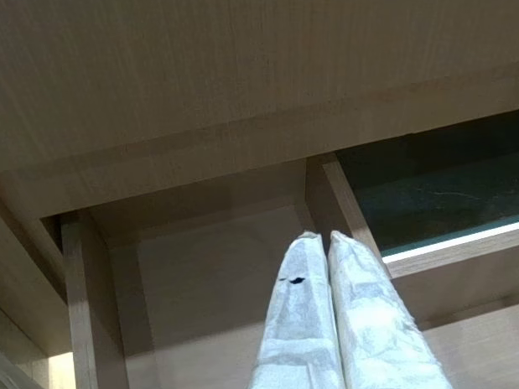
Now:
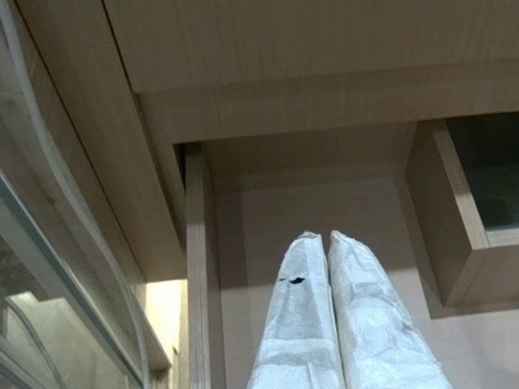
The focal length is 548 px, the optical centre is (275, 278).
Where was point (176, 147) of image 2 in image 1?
[45, 220]
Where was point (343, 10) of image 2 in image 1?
[192, 65]
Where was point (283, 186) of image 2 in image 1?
[181, 232]
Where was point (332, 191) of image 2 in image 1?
[233, 231]
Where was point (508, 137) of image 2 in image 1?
[407, 148]
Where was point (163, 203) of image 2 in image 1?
[42, 279]
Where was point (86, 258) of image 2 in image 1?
out of view
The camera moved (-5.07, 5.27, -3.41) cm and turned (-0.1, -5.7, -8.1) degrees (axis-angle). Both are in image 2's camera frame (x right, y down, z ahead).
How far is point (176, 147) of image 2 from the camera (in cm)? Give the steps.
Same point in image 1: (45, 220)
Lens distortion: small
With the camera's turn undone = (45, 220) rotated by (0.1, 5.7, 8.1) degrees = (117, 194)
Parallax in x = 117 - 176 = -59 px
Pixels from centre = 117 - 275 = -158 px
Depth = (focal length * move right - pixels from centre * move ahead) / parallax = (548 * (-5.07) - (-158) * (-3.41)) / (-59) = (-2778.36 - 538.78) / (-59) = -3317.14 / (-59) = 56.2 cm
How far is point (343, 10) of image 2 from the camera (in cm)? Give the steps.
Same point in image 1: (192, 65)
Lens distortion: small
With the camera's turn undone = (192, 65) rotated by (0.1, 5.7, 8.1) degrees = (277, 60)
Parallax in x = 277 - 343 = -66 px
Pixels from centre = 277 - 275 = 2 px
Depth = (focal length * move right - pixels from centre * move ahead) / parallax = (548 * (-5.07) - 2 * (-3.41)) / (-66) = (-2778.36 - (-6.82)) / (-66) = -2771.54 / (-66) = 42.0 cm
